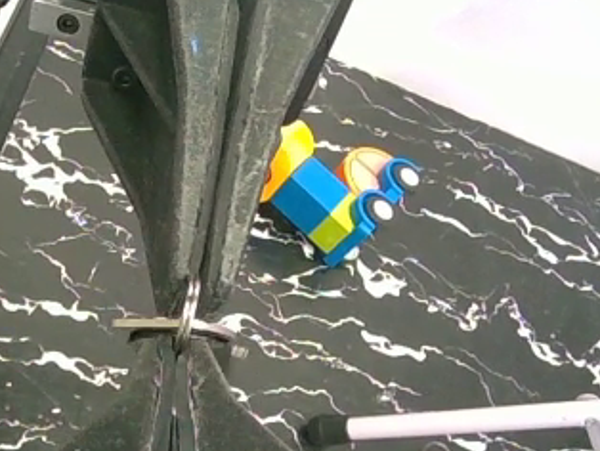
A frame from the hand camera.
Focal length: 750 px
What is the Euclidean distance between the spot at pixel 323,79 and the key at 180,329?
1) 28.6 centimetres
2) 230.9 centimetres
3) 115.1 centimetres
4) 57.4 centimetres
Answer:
4) 57.4 centimetres
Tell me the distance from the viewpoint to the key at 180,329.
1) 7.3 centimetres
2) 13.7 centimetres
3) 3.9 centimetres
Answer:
2) 13.7 centimetres
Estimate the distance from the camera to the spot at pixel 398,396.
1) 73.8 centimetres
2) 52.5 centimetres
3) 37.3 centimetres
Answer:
2) 52.5 centimetres
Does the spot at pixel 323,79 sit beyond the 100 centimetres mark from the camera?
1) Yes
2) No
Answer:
2) No
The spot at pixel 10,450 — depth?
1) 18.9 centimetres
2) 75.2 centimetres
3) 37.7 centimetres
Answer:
3) 37.7 centimetres
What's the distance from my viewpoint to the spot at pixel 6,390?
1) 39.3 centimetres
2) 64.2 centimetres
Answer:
1) 39.3 centimetres
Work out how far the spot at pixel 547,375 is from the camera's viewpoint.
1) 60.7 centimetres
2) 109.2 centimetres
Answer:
1) 60.7 centimetres
